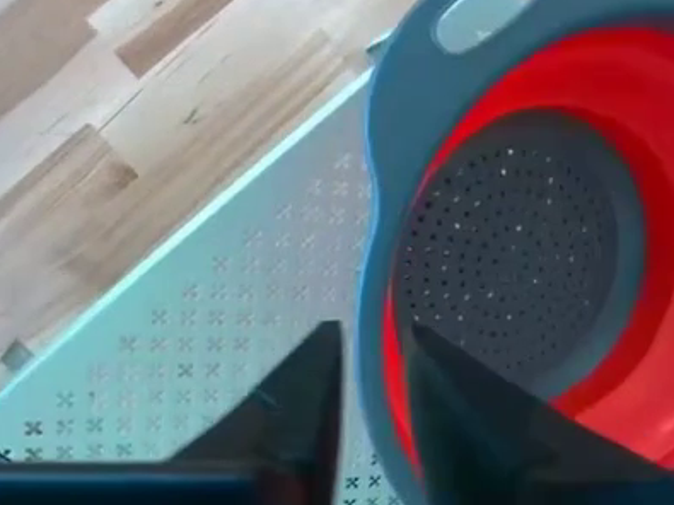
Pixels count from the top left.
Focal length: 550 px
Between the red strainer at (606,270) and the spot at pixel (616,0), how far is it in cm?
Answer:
14.6 cm
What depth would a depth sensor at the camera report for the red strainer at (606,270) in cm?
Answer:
27.1 cm
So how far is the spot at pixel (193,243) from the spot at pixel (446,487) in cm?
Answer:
15.7 cm
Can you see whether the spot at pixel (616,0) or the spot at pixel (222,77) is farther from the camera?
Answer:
the spot at pixel (222,77)
